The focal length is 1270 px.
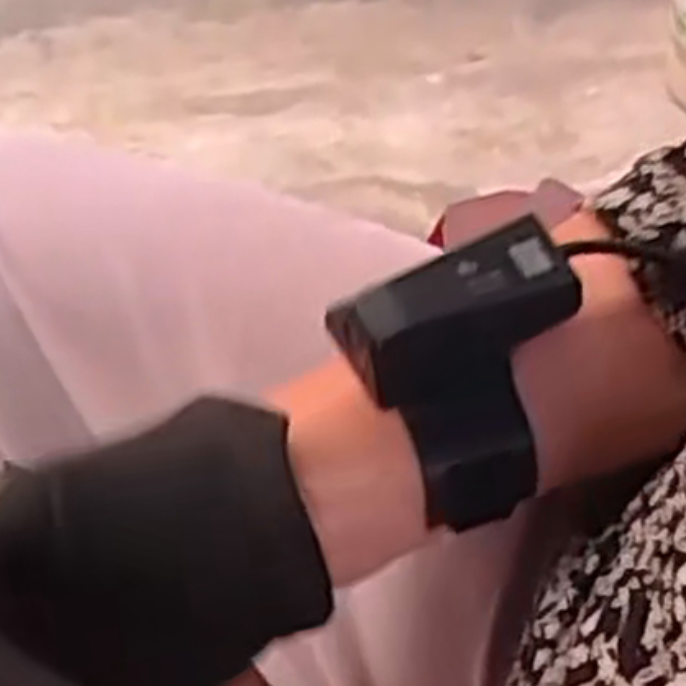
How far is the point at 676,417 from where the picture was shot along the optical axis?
15.44 inches

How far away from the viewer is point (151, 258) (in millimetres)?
514

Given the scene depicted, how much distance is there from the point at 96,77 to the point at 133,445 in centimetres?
91.7

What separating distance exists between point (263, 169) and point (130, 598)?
32.17 inches

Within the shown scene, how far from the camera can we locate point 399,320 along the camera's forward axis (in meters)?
0.343

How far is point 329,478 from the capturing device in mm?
374

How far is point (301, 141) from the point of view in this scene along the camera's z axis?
114.9cm

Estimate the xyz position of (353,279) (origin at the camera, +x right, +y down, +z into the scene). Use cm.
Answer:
(0.5, -2.4, 50.3)

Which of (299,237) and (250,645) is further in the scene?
(299,237)

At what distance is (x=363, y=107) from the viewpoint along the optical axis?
1.153 meters

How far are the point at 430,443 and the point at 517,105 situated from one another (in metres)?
0.812

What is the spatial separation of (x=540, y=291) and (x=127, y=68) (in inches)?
36.54

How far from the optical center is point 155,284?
509 mm

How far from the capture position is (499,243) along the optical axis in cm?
36.2

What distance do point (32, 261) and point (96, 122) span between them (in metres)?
0.719

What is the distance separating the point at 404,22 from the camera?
1.210 m

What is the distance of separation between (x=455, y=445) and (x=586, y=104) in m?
0.815

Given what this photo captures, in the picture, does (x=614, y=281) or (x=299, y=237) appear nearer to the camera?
(x=614, y=281)

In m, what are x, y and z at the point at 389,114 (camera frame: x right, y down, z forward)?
(0.043, -0.201, 1.153)

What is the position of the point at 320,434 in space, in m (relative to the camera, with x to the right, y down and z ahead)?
(-0.006, 0.027, 0.371)
